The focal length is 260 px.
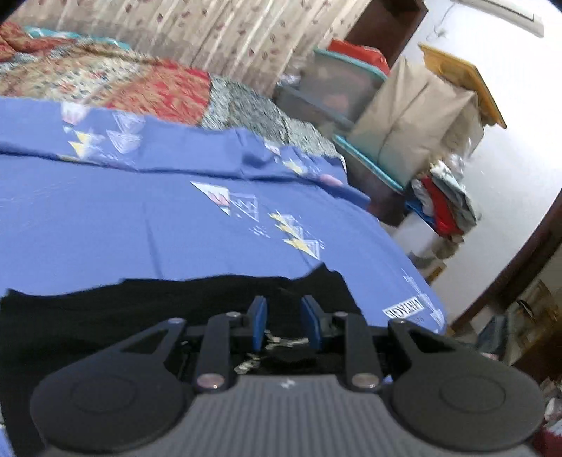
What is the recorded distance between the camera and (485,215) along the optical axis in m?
1.307

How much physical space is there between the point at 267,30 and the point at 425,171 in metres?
1.084

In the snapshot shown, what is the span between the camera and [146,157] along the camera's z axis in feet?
1.461

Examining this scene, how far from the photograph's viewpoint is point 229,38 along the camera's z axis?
3.329 feet

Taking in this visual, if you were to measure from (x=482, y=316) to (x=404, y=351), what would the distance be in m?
2.173

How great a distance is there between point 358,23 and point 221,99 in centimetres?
127.3

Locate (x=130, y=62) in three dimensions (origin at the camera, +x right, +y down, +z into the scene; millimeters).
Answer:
(-509, -581, 584)

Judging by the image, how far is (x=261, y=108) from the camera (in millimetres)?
871

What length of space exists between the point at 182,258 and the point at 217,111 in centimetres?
55.6

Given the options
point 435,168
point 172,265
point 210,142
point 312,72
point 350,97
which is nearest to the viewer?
point 172,265

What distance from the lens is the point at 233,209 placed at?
18.80 inches

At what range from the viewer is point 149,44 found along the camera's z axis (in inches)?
33.31

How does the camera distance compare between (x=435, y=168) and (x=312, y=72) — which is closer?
(x=435, y=168)

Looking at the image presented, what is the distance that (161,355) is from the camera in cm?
6.6

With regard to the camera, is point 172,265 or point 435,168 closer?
point 172,265

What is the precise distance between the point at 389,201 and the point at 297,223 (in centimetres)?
46.0

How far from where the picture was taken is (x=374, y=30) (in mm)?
1308

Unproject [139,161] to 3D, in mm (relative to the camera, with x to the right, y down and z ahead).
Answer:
(-288, -154, 434)

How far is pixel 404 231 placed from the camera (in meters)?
0.809

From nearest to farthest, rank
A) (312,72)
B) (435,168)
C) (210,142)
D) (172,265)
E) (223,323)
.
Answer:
(223,323) → (172,265) → (210,142) → (435,168) → (312,72)

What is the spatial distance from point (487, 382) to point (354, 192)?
800mm

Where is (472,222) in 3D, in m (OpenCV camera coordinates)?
(0.552, -0.056, 0.640)
